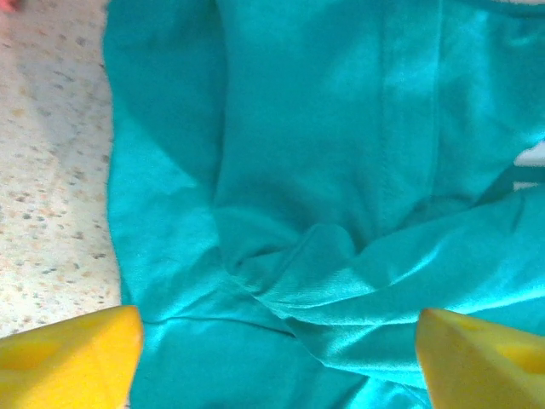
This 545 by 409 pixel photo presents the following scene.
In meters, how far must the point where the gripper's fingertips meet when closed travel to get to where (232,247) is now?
0.042

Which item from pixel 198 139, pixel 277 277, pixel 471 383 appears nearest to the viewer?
pixel 471 383

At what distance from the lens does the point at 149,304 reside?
5.53 inches

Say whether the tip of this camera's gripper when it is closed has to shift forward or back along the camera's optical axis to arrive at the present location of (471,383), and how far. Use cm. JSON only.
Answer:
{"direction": "back", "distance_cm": 2.5}

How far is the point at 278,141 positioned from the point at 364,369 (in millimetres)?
90

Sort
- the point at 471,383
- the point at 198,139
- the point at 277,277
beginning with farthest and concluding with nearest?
the point at 198,139
the point at 277,277
the point at 471,383

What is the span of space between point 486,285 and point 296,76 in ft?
0.320

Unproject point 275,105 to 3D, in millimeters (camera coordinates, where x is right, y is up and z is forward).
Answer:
(1, 36, 121)

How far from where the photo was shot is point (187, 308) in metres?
0.143

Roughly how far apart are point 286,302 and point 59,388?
7.1 cm

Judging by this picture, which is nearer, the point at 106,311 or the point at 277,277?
the point at 106,311

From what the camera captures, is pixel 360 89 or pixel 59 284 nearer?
pixel 360 89

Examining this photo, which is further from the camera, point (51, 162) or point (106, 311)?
point (51, 162)

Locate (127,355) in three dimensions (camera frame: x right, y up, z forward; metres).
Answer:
(-0.038, -0.040, 0.086)

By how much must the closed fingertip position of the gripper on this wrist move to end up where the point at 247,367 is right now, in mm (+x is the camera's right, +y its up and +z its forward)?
(-12, -38, 52)

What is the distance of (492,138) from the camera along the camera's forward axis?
118 mm

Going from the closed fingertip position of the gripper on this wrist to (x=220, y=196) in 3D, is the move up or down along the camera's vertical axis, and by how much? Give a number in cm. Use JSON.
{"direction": "up", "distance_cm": 3.7}

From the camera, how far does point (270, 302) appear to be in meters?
0.119

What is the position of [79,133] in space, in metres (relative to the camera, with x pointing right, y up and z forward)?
(-0.088, 0.032, 0.149)

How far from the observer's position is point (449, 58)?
4.49 inches

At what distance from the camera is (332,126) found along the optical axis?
120 millimetres

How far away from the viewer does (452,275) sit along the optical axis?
0.367 feet

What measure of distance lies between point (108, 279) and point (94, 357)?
8.7 cm

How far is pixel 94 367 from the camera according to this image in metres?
0.072

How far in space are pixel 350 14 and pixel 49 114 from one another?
0.136m

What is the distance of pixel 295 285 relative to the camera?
0.113 metres

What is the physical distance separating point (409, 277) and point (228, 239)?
0.066 metres
